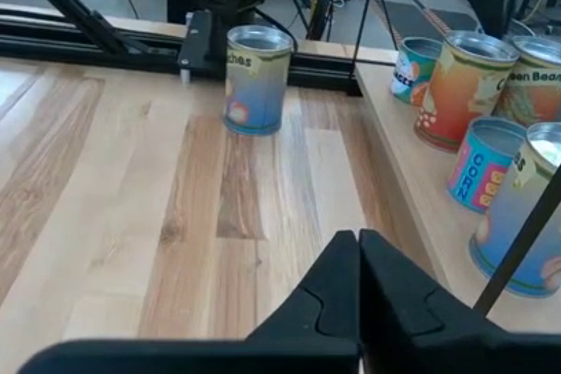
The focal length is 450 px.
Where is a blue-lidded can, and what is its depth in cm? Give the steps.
Position in the image: (492, 140)
Opposite edges: (460, 203), (503, 120)
Size in the image = √((503 − 460)² + (203 − 120)²) = 93 px
Real size ≈ 8.3 cm
Distance = focal length × real size / size in the image = 450 × 8.3 / 93 = 40.2 cm
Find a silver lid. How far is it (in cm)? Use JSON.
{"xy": [536, 47], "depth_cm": 43.0}
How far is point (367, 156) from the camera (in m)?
0.499
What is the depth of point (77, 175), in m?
0.399
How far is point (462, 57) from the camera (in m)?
0.391
